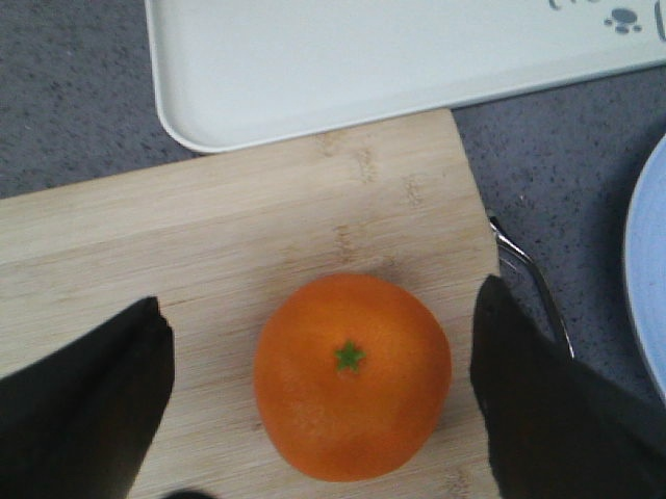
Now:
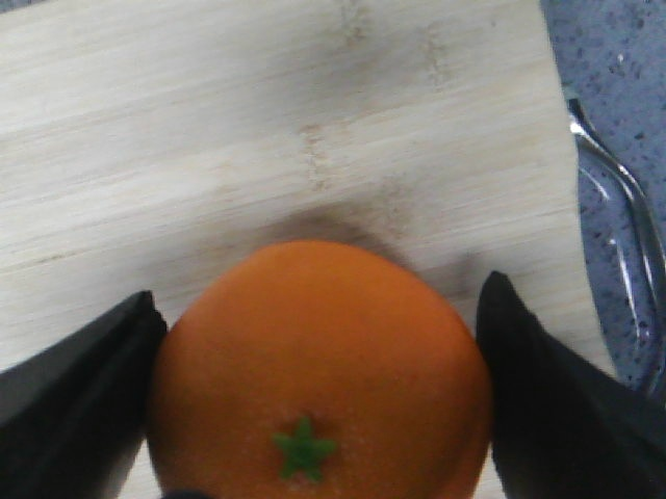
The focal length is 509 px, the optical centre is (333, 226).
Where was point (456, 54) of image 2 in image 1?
[424, 190]
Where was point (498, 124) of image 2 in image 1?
[450, 227]
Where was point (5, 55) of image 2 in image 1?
[168, 186]
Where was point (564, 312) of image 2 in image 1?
hidden
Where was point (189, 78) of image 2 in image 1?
[273, 200]
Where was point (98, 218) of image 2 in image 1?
[211, 278]
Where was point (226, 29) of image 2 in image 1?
[295, 175]
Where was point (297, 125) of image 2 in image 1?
[333, 226]
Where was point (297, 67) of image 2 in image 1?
[334, 195]
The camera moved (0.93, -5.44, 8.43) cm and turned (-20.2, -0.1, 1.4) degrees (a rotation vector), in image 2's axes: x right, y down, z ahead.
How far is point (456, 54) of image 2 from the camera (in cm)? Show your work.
Same point in image 1: (424, 190)
Lens distortion: small
Without the rotation = (424, 190) rotated by (20.2, 0.1, -1.4) degrees = (430, -6)
Parallax in y = -6 - 54 = -60 px
Pixels from centre = -6 - 226 = -232 px
Depth = (focal length * move down - pixels from centre * move ahead) / parallax = (509 * (-5.44) - (-232) * 8.43) / (-60) = (-2768.96 - (-1955.76)) / (-60) = -813.2 / (-60) = 13.6 cm
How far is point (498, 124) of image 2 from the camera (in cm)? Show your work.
Same point in image 1: (450, 227)
Lens distortion: small
Without the rotation = (450, 227) rotated by (20.2, 0.1, -1.4) degrees = (456, 37)
Parallax in y = 37 - 124 = -87 px
Pixels from centre = 37 - 226 = -189 px
Depth = (focal length * move down - pixels from centre * move ahead) / parallax = (509 * (-5.44) - (-189) * 8.43) / (-87) = (-2768.96 - (-1593.27)) / (-87) = -1175.69 / (-87) = 13.5 cm
